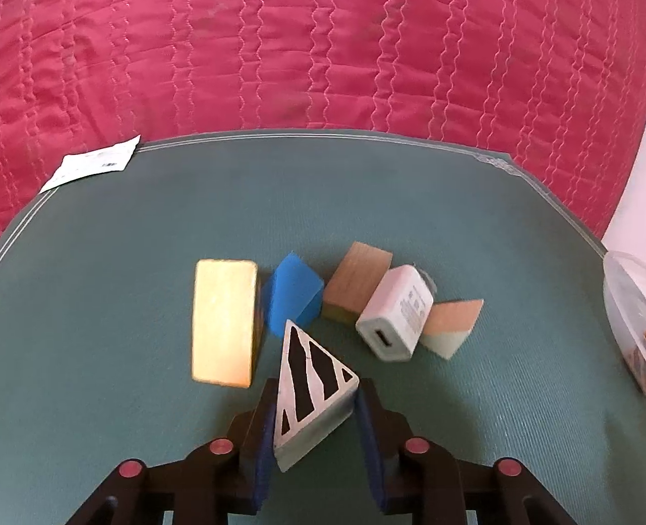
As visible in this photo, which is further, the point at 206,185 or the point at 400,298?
the point at 206,185

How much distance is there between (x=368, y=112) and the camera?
0.44 m

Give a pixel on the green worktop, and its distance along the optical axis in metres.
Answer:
(68, 330), 0.146 metres

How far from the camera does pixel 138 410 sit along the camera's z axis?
11.8cm

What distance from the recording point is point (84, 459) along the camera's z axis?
92 mm

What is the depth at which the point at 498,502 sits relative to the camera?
49mm

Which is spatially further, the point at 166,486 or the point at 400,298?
the point at 400,298

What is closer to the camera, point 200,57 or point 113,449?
point 113,449

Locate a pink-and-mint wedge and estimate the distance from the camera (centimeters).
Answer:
(452, 328), 14.9 centimeters

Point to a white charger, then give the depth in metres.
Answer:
[396, 320], 0.140 metres

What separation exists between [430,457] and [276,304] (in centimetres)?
11.4

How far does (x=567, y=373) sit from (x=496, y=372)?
63 millimetres

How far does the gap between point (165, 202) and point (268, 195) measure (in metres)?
0.10

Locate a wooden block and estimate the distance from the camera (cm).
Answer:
(357, 280), 17.7 cm

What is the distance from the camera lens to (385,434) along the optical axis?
3.13 inches

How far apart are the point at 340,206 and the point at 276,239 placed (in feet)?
0.24

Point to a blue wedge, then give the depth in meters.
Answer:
(294, 300), 0.159 meters

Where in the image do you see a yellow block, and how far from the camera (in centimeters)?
(225, 323), 13.6 centimeters

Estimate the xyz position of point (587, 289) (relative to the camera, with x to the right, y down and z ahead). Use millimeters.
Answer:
(260, 15, 224)

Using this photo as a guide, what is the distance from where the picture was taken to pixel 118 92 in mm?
349

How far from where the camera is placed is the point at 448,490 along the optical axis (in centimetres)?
5.3

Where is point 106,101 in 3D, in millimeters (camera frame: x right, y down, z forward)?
(-330, -266, 351)

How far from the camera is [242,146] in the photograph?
14.70 inches
